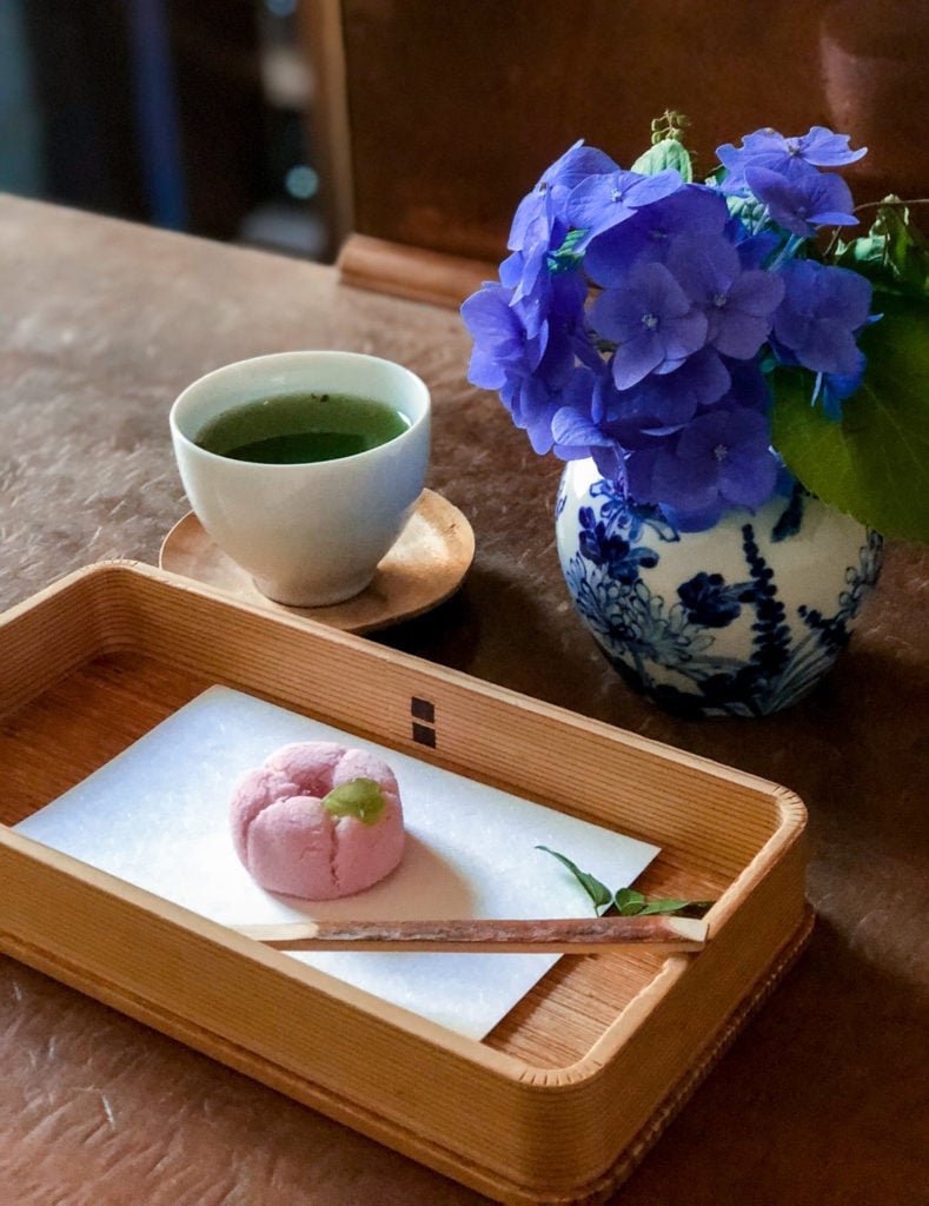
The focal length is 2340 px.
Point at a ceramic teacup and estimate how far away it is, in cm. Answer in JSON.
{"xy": [307, 498], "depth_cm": 77.3}
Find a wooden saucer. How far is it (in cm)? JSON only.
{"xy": [390, 589], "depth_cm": 81.7}
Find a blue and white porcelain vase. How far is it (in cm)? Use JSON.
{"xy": [715, 595], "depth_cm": 71.1}
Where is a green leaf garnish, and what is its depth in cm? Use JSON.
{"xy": [625, 895], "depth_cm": 66.0}
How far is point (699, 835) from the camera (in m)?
0.679
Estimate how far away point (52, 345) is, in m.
1.054
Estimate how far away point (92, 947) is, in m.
0.646
